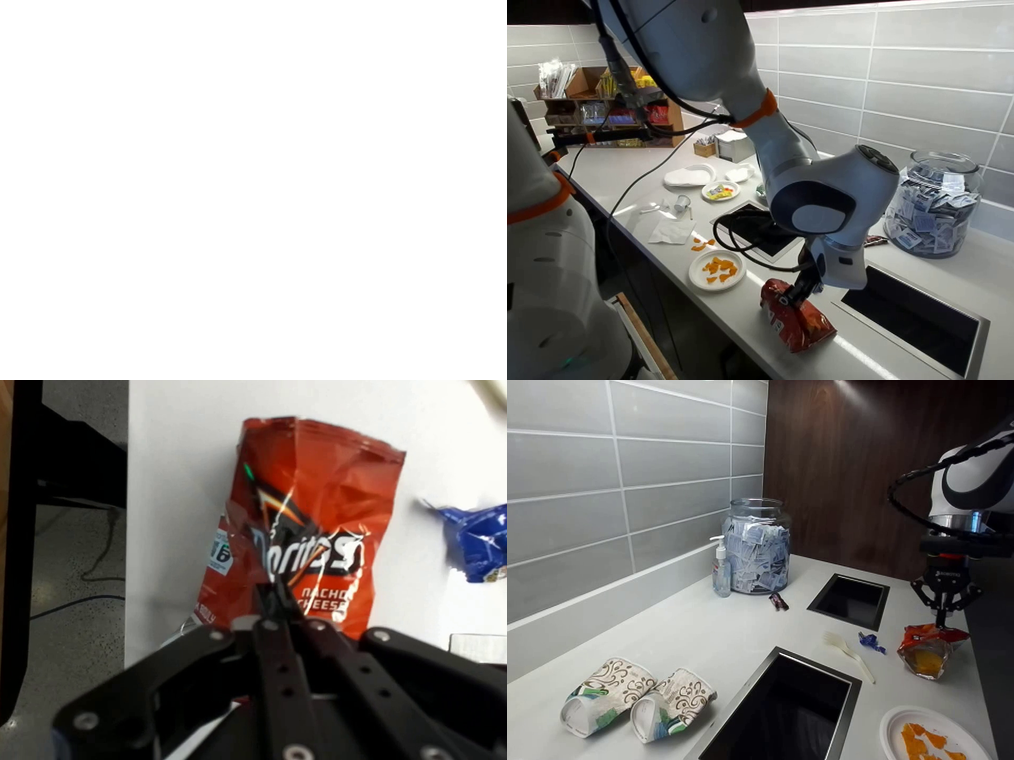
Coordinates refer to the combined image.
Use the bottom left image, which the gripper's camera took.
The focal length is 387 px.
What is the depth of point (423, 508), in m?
0.23
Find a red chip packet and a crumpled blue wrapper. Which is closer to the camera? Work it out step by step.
Red chip packet: at (334, 506), depth ≈ 16.3 cm
Crumpled blue wrapper: at (483, 543), depth ≈ 21.8 cm
Comparison: 16.3 < 21.8
Answer: red chip packet
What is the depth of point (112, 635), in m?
1.21
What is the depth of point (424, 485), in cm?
22.6
